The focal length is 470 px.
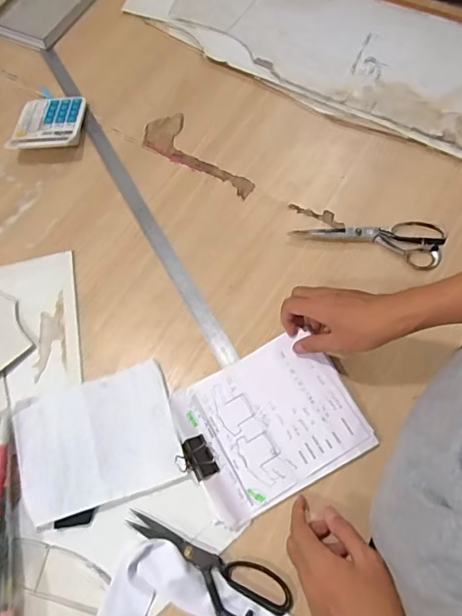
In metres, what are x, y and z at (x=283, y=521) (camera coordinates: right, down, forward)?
(0.061, 0.248, 0.571)

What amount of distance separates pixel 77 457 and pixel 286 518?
26.6cm

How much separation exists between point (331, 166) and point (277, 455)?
0.45 m

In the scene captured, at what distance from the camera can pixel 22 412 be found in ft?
2.01

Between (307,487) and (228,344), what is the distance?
8.02 inches

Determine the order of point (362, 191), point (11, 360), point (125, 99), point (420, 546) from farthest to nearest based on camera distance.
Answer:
point (125, 99)
point (362, 191)
point (11, 360)
point (420, 546)

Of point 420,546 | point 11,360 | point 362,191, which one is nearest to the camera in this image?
point 420,546

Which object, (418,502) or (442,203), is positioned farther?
(442,203)

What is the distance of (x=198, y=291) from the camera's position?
69.8 centimetres

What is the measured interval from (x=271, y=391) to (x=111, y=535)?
25.7 cm

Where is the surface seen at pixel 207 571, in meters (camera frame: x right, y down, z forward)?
(-0.028, 0.295, 0.549)

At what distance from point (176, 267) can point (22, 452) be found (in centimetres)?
32.5

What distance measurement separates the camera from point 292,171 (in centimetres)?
75.7

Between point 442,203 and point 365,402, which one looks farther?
point 442,203

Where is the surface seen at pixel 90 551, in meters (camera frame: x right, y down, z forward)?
(-0.164, 0.282, 0.561)

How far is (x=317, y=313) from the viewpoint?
0.59 metres

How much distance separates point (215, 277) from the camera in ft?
2.31

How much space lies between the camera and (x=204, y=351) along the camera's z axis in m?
0.67

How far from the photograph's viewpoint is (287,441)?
1.980 feet

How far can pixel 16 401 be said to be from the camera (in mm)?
614

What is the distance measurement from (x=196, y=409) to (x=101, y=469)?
137mm

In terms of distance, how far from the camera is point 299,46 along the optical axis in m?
0.84

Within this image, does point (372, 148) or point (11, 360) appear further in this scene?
point (372, 148)
